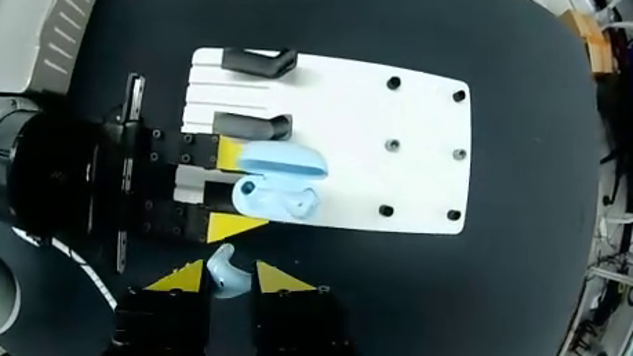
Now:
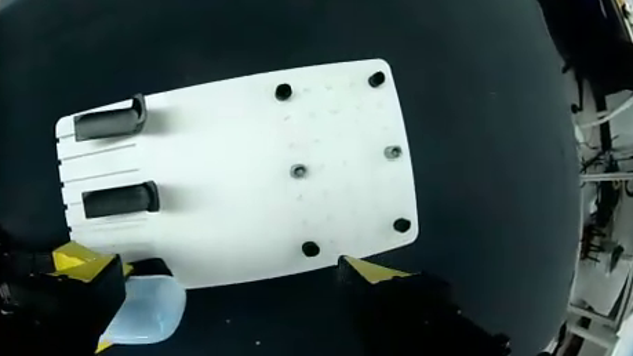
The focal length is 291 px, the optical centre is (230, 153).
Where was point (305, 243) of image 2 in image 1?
[383, 206]
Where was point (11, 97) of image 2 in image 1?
[145, 19]
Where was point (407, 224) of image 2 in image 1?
[458, 216]
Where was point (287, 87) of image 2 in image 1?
[397, 80]
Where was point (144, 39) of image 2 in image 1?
[289, 8]
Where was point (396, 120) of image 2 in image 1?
[466, 132]
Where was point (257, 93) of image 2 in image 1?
[374, 77]
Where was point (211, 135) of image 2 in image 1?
[333, 98]
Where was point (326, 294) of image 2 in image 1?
[384, 258]
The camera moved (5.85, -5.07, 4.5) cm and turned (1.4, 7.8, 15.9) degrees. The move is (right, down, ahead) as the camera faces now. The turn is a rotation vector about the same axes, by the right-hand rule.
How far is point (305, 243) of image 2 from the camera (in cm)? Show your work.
In image 1: (383, 206)
Lens distortion: too large to triangulate
Depth: about 20.7 cm
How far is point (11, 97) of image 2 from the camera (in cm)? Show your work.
In image 1: (145, 19)
Lens distortion: too large to triangulate
Depth: about 24.7 cm
